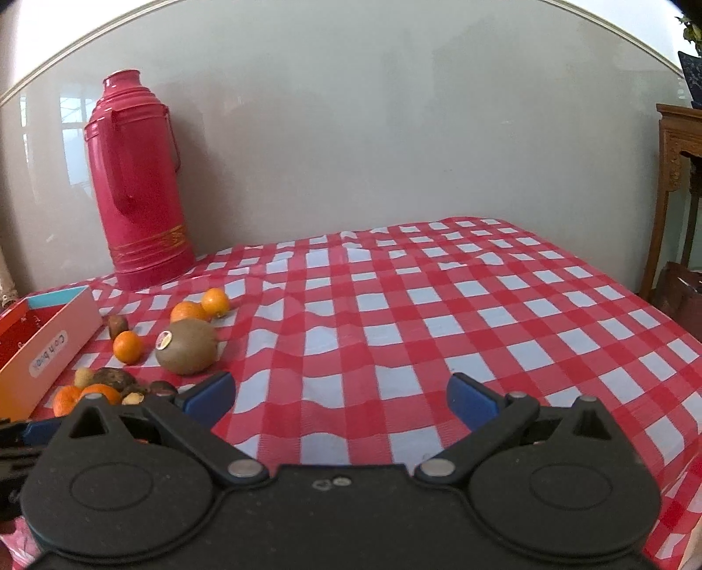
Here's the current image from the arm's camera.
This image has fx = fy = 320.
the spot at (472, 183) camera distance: 0.566m
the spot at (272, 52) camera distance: 0.439m
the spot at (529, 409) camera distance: 0.075m
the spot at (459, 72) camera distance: 0.471m
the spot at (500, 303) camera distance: 0.301m
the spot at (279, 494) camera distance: 0.050m
